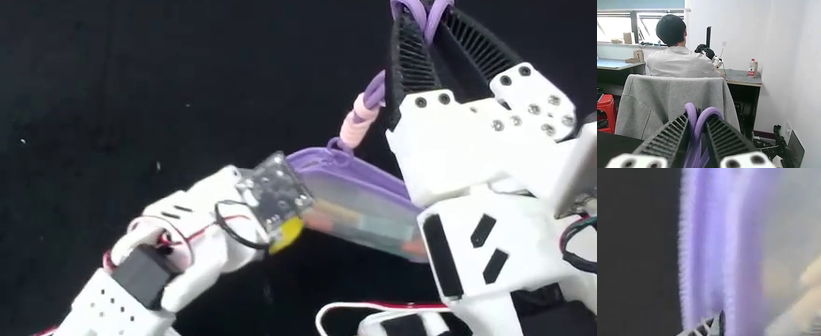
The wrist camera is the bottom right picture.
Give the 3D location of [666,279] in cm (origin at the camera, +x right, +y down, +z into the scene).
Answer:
(-3.5, 2.3, 29.8)

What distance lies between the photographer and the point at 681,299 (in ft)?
0.94

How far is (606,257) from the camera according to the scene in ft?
1.09

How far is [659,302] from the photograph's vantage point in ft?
0.96

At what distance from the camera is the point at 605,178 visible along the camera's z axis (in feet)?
1.21

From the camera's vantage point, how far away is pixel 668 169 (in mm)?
341

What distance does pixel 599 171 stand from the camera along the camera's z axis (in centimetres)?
37.7

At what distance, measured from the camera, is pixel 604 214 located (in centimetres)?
35.3

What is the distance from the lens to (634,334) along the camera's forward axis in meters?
0.29

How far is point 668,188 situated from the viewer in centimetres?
33.3
